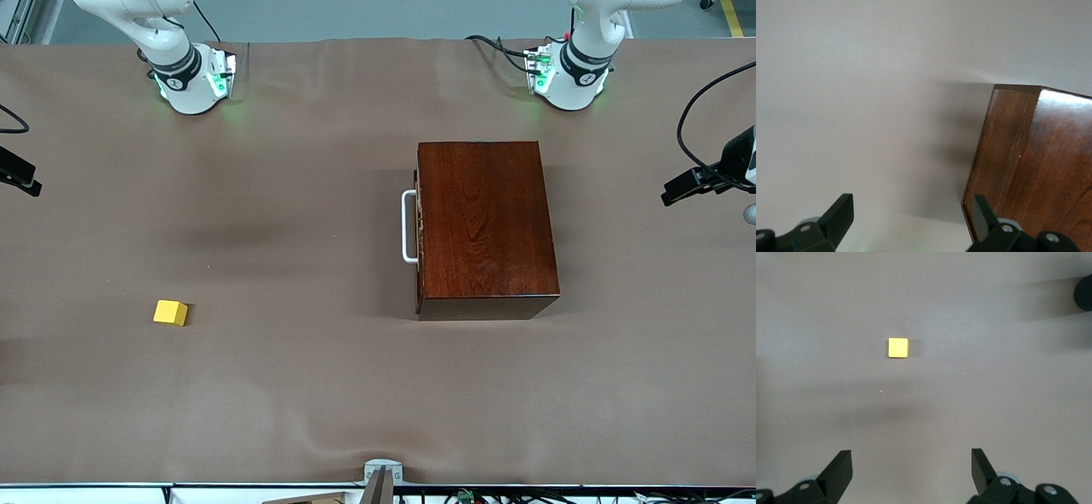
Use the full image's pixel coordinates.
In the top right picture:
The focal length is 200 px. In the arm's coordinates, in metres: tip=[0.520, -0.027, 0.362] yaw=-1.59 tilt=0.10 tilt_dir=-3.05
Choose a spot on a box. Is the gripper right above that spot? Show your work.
Box: pixel (1029, 168)
Where the gripper would land: (919, 124)
Offset right in the picture ≈ 0.181 m
Offset up in the picture ≈ -0.040 m
Picture right, in the arm's axes = (cos(yaw), sin(yaw)) = (cos(-1.59), sin(-1.59)) = (-0.019, -1.000)
Picture up, in the arm's axes = (-sin(yaw), cos(yaw)) = (1.000, -0.019)
Move = offset right × picture right + offset up × picture up = 0.181 × (-0.019, -1.000) + (-0.040) × (1.000, -0.019) = (-0.043, -0.180) m
Goal = tip + move = (0.520, -0.027) + (-0.043, -0.180) = (0.477, -0.207) m
Length of the move = √((-0.043)² + (-0.180)²) = 0.185 m
Lined up (within 0.02 m)? 0.185 ≥ 0.02, so no
